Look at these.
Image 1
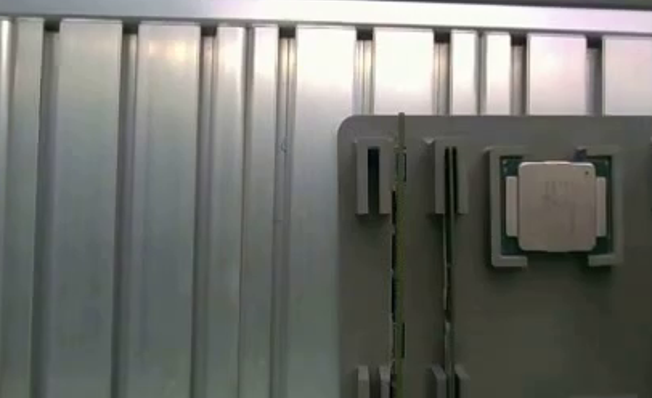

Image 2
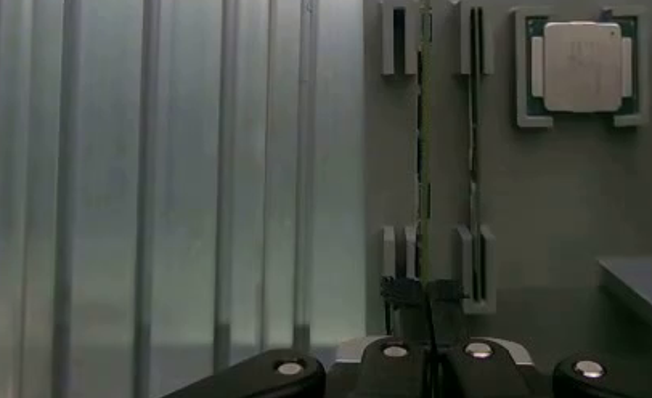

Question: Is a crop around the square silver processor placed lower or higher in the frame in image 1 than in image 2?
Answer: Lower.

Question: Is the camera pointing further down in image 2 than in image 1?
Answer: Yes.

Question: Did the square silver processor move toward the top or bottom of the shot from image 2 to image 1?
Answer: Bottom.

